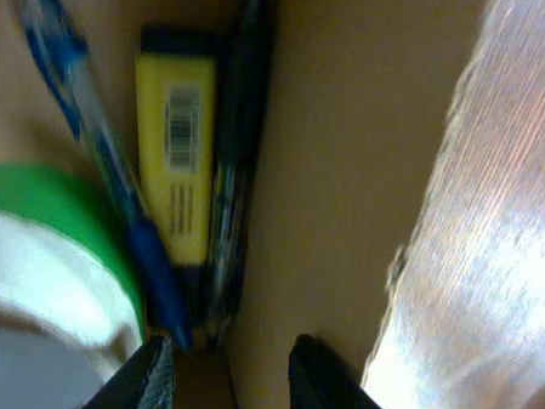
- the blue pen at [58, 45] offset left or right: Left: 2 inches
